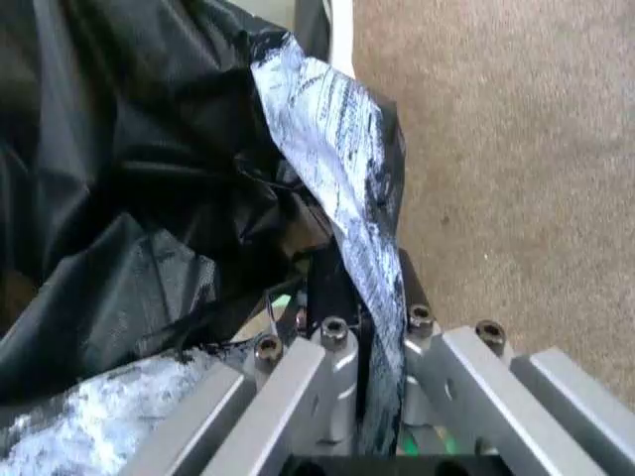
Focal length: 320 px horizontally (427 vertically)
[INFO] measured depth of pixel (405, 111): 42.9 centimeters.
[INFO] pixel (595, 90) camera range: 35.3 centimeters.
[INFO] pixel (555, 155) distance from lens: 35.9 centimeters.
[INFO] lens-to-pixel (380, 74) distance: 45.0 centimeters.
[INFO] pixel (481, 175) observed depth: 38.3 centimeters.
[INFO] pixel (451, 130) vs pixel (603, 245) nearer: Pixel (603, 245).
